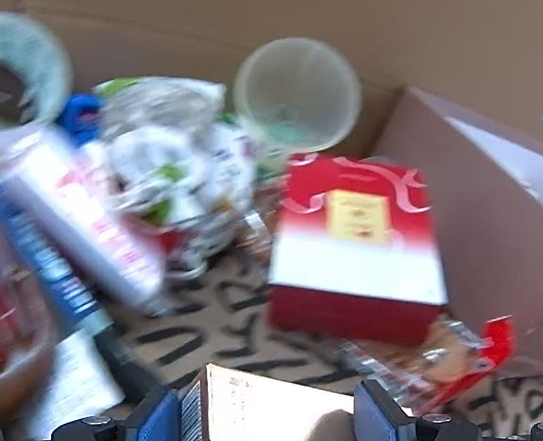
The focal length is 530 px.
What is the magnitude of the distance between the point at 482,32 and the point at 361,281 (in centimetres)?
32.9

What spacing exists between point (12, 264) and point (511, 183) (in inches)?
12.95

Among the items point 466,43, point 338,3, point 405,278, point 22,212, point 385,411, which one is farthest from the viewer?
point 466,43

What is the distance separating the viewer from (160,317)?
0.292 m

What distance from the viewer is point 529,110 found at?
0.562m

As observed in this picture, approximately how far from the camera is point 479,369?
298mm

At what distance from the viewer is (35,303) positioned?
0.216 metres

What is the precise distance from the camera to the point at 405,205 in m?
0.364

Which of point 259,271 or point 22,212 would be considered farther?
point 259,271

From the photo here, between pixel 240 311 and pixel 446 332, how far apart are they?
0.140m

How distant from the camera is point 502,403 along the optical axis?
324 mm

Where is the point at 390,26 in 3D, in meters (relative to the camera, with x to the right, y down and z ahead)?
(0.107, -0.178, 0.454)

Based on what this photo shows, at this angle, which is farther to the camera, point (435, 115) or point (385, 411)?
point (435, 115)

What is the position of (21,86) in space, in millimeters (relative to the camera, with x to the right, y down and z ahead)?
(-175, -98, 339)

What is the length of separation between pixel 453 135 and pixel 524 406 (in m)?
0.225

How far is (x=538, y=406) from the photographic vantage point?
33.6 centimetres

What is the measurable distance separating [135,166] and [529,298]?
26.8 centimetres

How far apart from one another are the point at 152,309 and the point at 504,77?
451mm

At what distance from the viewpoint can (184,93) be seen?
0.326 meters

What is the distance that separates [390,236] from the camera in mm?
336

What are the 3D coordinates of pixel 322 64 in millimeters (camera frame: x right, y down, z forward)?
(40, -123, 403)

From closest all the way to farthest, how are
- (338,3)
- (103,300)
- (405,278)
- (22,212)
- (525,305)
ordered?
(22,212)
(103,300)
(405,278)
(525,305)
(338,3)

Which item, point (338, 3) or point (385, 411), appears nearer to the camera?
point (385, 411)
